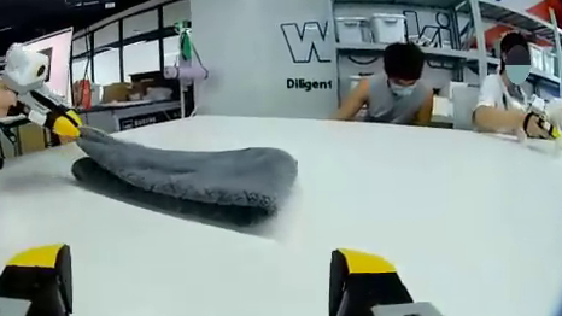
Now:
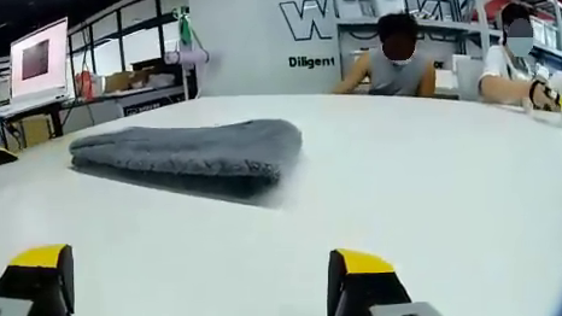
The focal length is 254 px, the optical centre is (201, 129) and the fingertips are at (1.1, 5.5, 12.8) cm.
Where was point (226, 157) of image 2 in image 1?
[225, 186]
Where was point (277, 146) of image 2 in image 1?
[274, 175]
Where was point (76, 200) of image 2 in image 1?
[75, 215]
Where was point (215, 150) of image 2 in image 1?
[213, 176]
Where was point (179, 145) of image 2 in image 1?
[177, 168]
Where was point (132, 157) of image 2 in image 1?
[130, 176]
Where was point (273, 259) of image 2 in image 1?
[269, 287]
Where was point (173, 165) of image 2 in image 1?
[172, 189]
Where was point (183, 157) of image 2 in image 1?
[183, 182]
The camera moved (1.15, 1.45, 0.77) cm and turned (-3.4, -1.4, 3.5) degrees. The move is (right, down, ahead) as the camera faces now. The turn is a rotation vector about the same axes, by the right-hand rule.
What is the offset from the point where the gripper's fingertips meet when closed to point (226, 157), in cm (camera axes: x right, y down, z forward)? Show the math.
Same point in image 1: (225, 186)
Lens distortion: small
Corrected for the turn = (225, 186) rotated by (3.4, 1.4, -3.5) degrees = (234, 169)
Parallax in y = 169 - 157 = 12 px
Pixels from centre = 169 - 129 = 40 px
Depth = (focal length * move down - pixels from centre * move ahead) / parallax = (254 * 1.45 - 40 * 0.77) / 12 = (368.3 - 30.8) / 12 = 337.5 / 12 = 28.1 cm
Right of the camera = (x - centre x) * depth / focal length = (226 - 201) * 28.1 / 254 = 2.8 cm
Down from the camera = (y - centre y) * depth / focal length = (157 - 129) * 28.1 / 254 = 3.1 cm
From the fingertips = (right, down, depth) - fingertips = (2.8, 3.1, 28.1) - (1.1, 5.5, 12.8) = (1.7, -2.4, 15.3) cm
If I closed now, would that point be between the fingertips? no
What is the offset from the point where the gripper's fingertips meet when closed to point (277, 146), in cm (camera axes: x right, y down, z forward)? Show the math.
Same point in image 1: (274, 175)
Lens distortion: too large to triangulate
Depth by eye: about 31.2 cm
Right of the camera: about 9.6 cm
Down from the camera: about 2.1 cm
From the fingertips = (right, down, depth) - fingertips = (9.6, 2.1, 31.2) - (1.1, 5.5, 12.8) = (8.5, -3.4, 18.4) cm
If I closed now, would that point be between the fingertips? no
